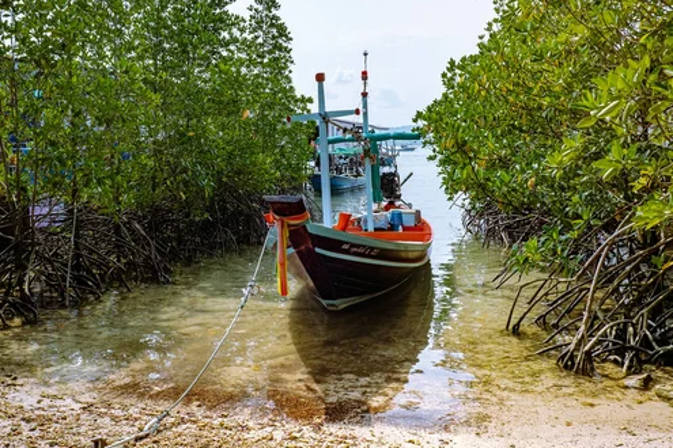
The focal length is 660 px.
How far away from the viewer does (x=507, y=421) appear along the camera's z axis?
4596 mm

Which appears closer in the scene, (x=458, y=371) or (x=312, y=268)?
(x=458, y=371)

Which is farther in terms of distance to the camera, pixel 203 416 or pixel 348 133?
pixel 348 133

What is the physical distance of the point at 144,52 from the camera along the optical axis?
11394mm

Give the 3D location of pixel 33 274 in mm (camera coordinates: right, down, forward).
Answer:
(-3671, 617, 7886)

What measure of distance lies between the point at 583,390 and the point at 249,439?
8.72 ft

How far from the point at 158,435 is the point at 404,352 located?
119 inches

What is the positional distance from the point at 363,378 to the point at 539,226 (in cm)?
609

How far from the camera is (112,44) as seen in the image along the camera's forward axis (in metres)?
10.6

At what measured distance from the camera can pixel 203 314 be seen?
8229 mm

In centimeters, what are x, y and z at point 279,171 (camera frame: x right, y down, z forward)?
(-149, -137, 1722)

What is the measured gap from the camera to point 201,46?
39.4 ft

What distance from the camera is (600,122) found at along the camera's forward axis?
5.65m

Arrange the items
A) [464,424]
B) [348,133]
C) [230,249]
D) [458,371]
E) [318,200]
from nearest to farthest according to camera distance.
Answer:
[464,424] → [458,371] → [348,133] → [230,249] → [318,200]

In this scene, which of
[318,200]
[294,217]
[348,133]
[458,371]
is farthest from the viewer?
[318,200]

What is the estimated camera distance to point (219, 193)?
14.0 metres

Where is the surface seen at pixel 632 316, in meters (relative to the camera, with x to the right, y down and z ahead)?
(2.58, 0.81, 5.81)

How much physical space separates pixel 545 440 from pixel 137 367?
11.8 ft

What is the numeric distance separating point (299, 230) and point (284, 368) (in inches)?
70.5

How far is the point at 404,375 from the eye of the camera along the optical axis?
5.84m

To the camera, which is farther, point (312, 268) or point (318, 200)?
point (318, 200)

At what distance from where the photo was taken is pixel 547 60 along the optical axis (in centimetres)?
627

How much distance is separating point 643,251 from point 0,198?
822cm
